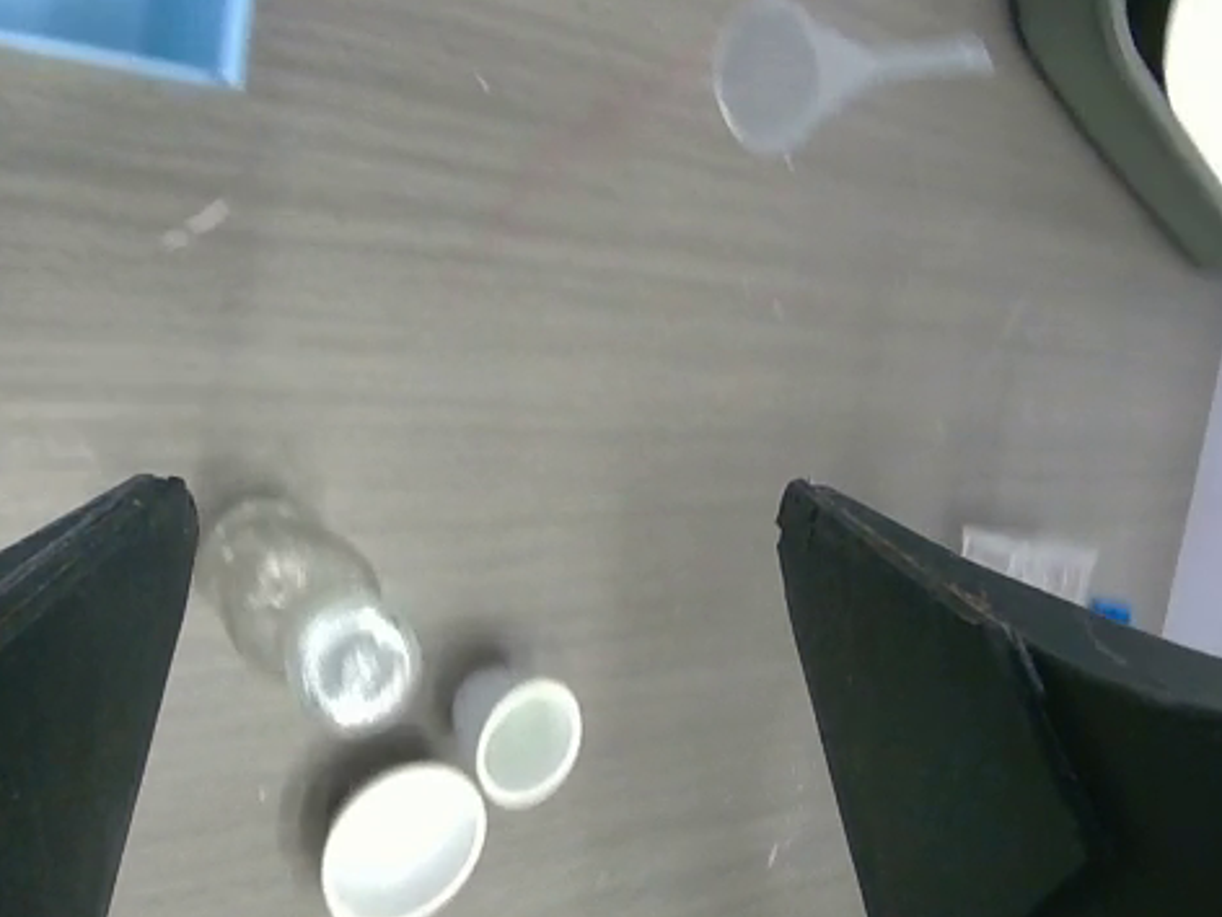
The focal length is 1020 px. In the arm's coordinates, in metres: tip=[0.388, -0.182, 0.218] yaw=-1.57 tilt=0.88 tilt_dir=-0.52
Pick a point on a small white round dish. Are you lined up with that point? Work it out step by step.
Small white round dish: at (405, 843)
Where the gripper would land if it went straight down: (159, 353)
Offset right in the image ≈ 0.078 m
Offset up in the image ≈ -0.189 m
Image right, in the arm's axes = (cos(yaw), sin(yaw)) = (cos(-1.57), sin(-1.57)) = (0.001, -1.000)
Image up, in the arm's axes = (-sin(yaw), cos(yaw)) = (1.000, 0.001)
Move = offset right × image right + offset up × image up = 0.078 × (0.001, -1.000) + (-0.189) × (1.000, 0.001) = (-0.189, -0.078) m
Goal = tip + move = (0.388, -0.182) + (-0.189, -0.078) = (0.199, -0.260) m
Distance to move = √((-0.189)² + (-0.078)²) = 0.204 m
Lined up (within 0.02 m)? 0.204 ≥ 0.02, so no
